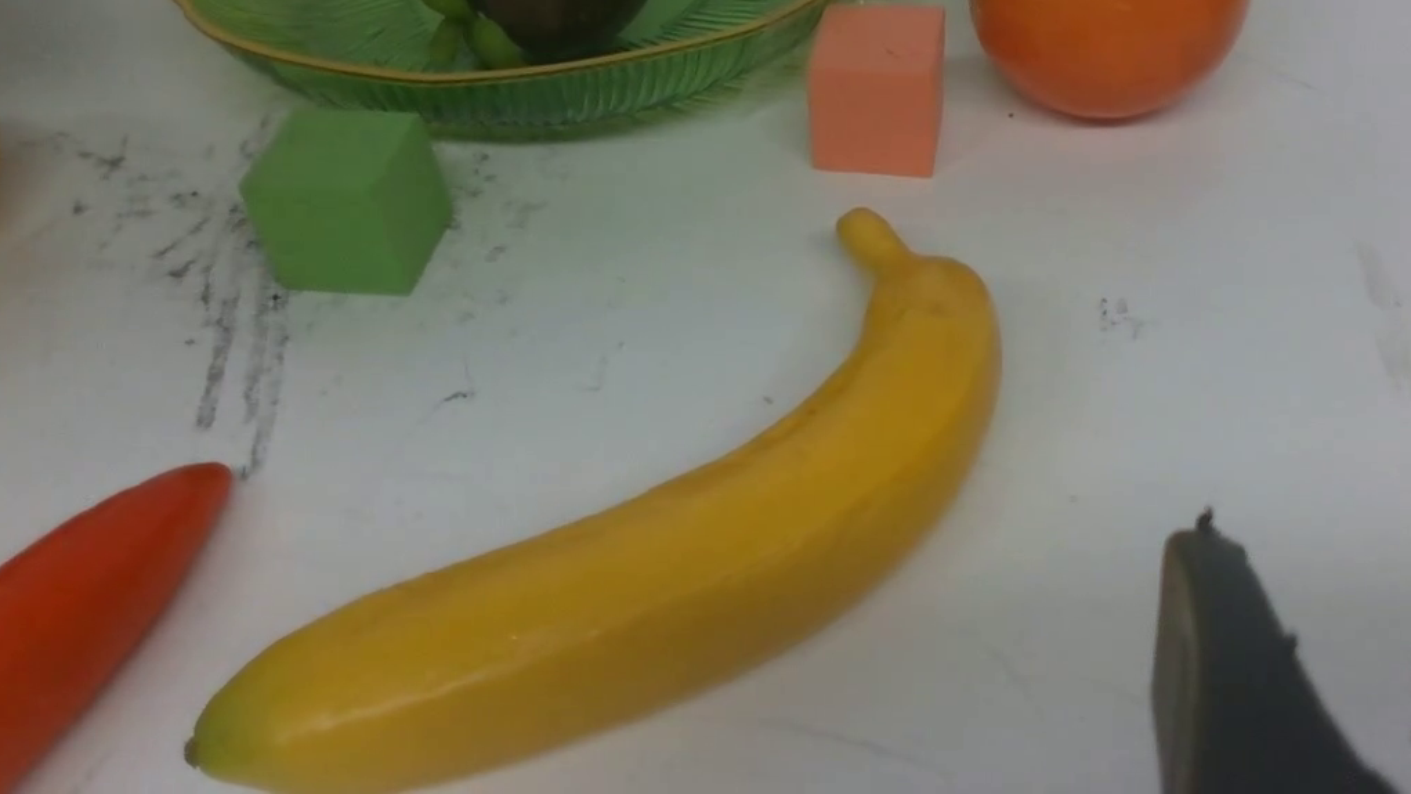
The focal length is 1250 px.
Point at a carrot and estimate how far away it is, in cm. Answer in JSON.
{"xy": [42, 630], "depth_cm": 23.3}
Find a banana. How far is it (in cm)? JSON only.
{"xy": [509, 653], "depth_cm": 21.4}
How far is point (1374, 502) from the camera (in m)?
0.27
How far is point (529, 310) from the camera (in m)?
0.32
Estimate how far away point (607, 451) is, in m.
0.29
